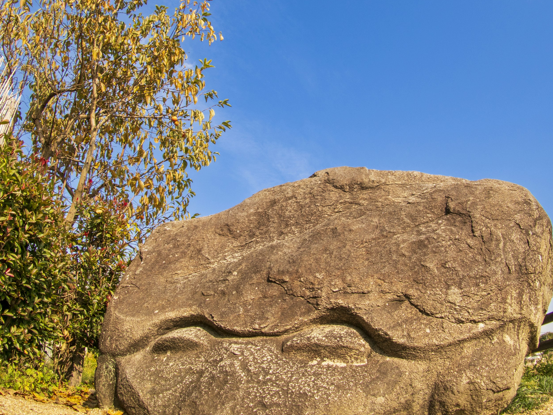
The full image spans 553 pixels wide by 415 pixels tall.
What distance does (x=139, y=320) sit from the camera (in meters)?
7.37

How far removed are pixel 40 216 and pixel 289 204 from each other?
361 cm

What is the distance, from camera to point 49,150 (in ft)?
43.2

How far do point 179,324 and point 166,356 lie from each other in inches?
17.6

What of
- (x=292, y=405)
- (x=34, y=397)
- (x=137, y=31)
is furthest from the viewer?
(x=137, y=31)

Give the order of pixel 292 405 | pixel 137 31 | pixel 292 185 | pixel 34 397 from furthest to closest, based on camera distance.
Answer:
pixel 137 31 > pixel 292 185 > pixel 34 397 > pixel 292 405

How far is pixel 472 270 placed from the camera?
636cm

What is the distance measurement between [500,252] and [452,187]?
124cm

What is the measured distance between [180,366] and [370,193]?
11.9ft

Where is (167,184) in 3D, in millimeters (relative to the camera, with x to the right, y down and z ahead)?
(-2692, -573, 13223)

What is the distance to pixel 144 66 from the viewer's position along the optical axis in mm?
12864

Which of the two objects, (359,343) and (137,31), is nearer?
(359,343)

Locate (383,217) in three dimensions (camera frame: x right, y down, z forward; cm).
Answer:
(146, 12, 728)

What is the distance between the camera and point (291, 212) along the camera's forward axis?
818 centimetres

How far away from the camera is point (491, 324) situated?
6.10 meters

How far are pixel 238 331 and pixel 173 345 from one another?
89 centimetres

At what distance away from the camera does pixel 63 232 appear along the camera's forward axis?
28.6 ft

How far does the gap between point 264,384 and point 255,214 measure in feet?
9.46

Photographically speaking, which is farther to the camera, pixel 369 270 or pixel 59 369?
pixel 59 369

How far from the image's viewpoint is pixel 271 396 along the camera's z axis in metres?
6.12

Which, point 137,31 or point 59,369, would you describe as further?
point 137,31

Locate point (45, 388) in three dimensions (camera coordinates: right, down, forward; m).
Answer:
(-3.22, 2.51, 7.74)

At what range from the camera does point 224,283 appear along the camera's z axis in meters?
7.33
